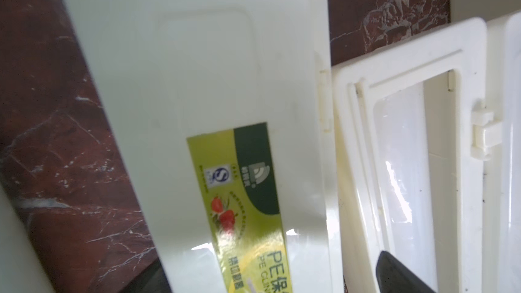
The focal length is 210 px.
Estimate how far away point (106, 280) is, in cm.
17.3
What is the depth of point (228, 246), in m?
0.083
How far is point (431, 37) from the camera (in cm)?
10.2
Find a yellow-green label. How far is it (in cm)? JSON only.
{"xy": [231, 155], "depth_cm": 7.5}
